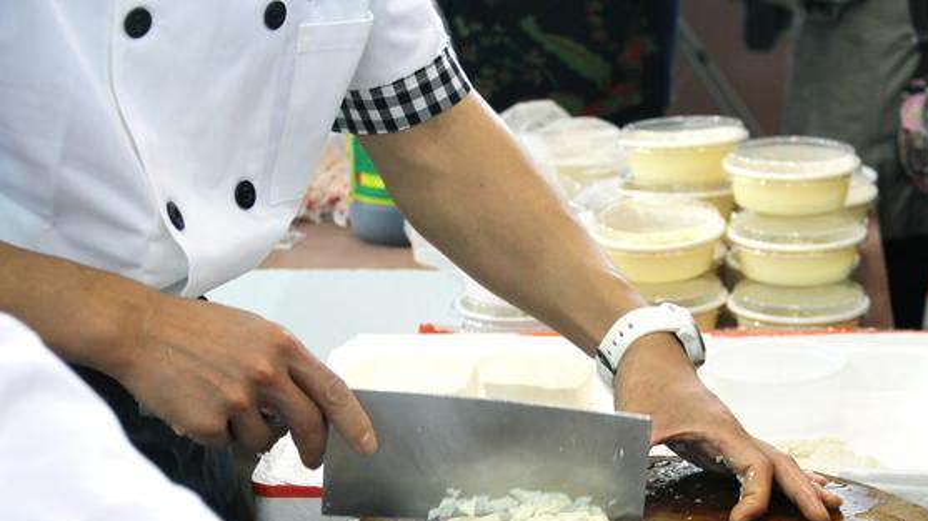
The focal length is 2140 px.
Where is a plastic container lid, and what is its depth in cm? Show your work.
Location: (798, 303)
Opposite edges: (727, 303), (868, 303)
Size in pixels = 868 - 727 = 141 px
Actual size ~ 13.3 cm
Distance from the camera = focal length * actual size / size in pixels = 2140 * 13.3 / 141 = 201.9 cm
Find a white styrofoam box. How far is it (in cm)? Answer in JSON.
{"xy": [868, 413], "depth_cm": 173.4}
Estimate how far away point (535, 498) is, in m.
1.44
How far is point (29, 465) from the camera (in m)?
1.00
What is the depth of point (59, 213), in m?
1.41
